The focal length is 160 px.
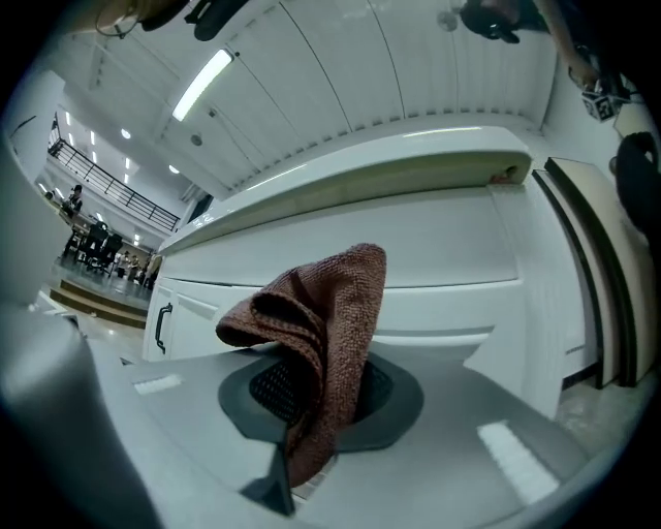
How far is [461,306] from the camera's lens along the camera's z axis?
3.33 inches

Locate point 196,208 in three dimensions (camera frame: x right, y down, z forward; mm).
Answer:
(-4420, -1676, 4114)

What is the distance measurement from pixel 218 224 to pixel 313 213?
187 mm

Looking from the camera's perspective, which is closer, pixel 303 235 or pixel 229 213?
pixel 303 235

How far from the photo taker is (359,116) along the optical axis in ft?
5.238

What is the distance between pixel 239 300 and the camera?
0.577 ft

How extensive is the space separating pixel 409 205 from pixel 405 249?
0.155 feet

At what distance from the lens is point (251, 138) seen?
194.6 centimetres

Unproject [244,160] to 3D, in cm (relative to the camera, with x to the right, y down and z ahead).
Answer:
(-155.0, -177.4, 234.2)

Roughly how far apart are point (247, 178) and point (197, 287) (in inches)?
132.33

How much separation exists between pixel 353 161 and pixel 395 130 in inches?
89.53

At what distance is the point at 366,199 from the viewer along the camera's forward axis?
0.517 feet

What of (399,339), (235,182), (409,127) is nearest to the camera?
(399,339)

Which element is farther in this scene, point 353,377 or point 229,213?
point 229,213

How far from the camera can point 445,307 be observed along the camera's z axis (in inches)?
3.50

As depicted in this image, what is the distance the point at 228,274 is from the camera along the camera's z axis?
0.706ft

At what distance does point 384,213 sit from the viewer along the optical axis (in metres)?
0.144

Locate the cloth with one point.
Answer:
(315, 331)
